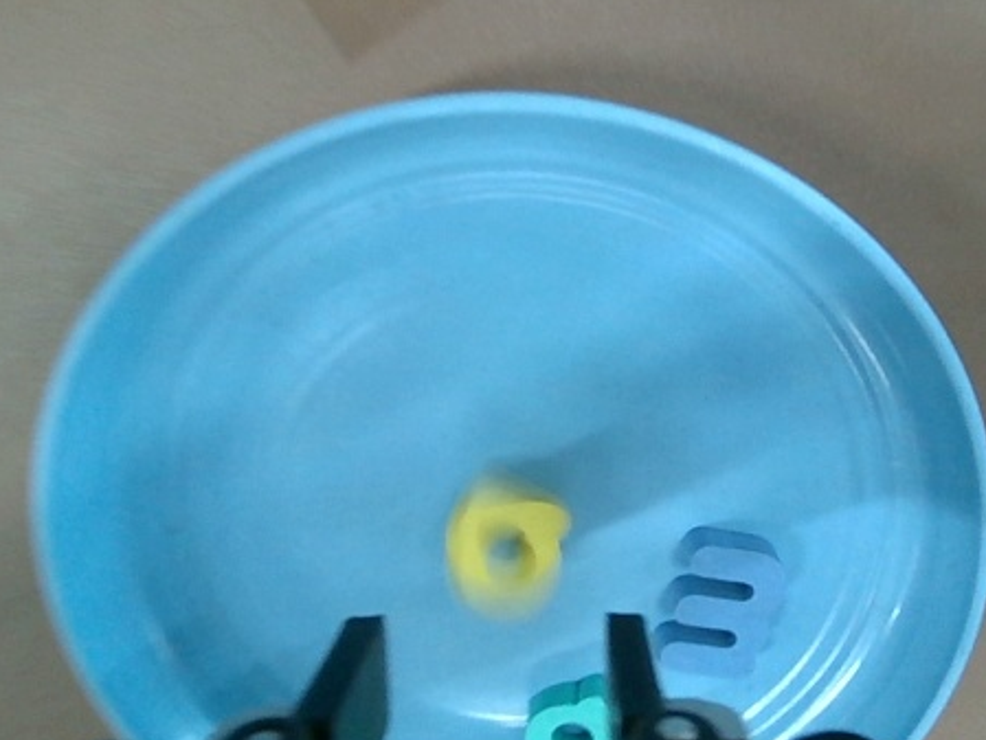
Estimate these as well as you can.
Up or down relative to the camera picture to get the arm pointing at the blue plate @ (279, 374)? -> Up
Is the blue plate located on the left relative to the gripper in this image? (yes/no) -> Yes
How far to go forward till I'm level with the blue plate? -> 2.1 centimeters
